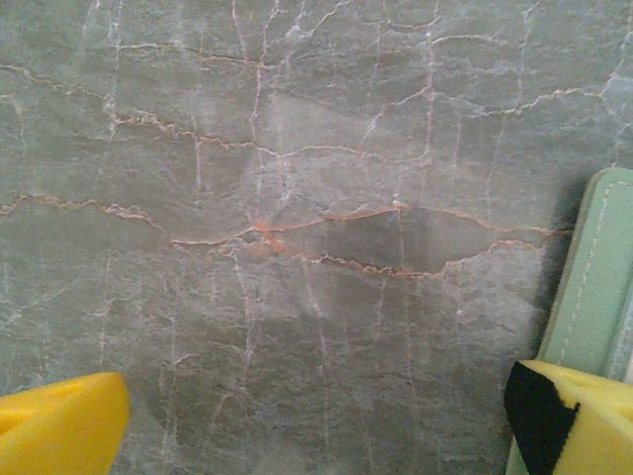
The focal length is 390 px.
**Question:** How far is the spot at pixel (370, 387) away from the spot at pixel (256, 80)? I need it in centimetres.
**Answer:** around 8.7 cm

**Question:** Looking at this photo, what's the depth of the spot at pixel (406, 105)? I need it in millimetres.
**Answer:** around 101 mm

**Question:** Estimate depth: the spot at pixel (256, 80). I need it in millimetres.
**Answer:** around 107 mm

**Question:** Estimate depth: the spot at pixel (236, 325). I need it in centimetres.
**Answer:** around 10.6 cm

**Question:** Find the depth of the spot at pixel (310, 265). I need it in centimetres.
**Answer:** around 10.3 cm

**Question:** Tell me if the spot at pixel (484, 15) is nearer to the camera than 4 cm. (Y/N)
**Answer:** N

